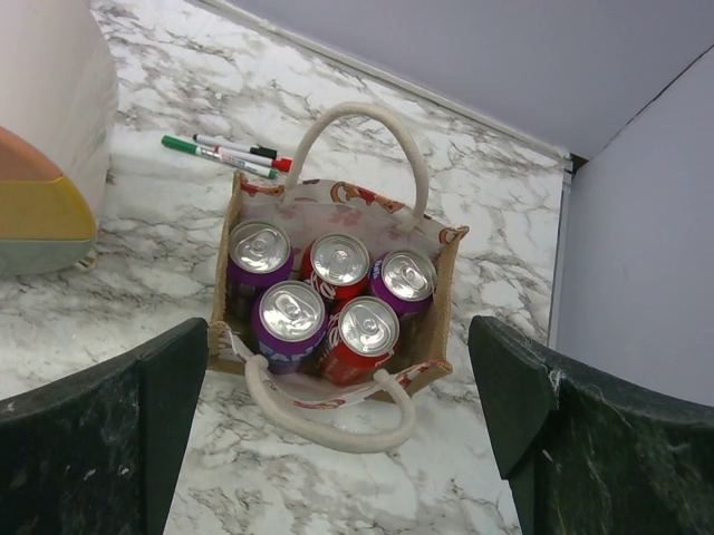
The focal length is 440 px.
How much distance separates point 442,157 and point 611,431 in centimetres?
60.4

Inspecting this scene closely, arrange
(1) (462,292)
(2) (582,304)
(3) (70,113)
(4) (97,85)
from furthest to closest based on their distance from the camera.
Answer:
(2) (582,304) > (1) (462,292) > (4) (97,85) > (3) (70,113)

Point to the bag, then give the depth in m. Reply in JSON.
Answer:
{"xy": [445, 292], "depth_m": 0.373}

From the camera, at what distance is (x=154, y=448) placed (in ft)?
0.34

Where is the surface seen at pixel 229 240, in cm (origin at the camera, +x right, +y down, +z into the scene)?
(-11.0, -2.5, 37.4)

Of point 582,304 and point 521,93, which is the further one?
point 521,93

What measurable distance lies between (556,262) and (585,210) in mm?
122

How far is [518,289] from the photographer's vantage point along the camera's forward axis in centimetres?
57.1

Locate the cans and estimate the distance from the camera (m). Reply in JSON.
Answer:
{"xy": [292, 313], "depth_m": 0.364}

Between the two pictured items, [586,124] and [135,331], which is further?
[586,124]

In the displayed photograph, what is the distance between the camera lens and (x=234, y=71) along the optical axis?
2.002ft

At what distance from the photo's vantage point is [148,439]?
0.10 metres

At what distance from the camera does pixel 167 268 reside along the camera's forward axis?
473 mm

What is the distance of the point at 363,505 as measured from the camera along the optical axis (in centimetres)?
42.2

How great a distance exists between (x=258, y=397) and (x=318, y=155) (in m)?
0.40

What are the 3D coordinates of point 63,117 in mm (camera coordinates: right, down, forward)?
(-216, -111, 317)

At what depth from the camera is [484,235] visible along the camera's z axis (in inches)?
23.42

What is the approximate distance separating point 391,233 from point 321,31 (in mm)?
417

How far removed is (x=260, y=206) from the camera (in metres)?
0.38
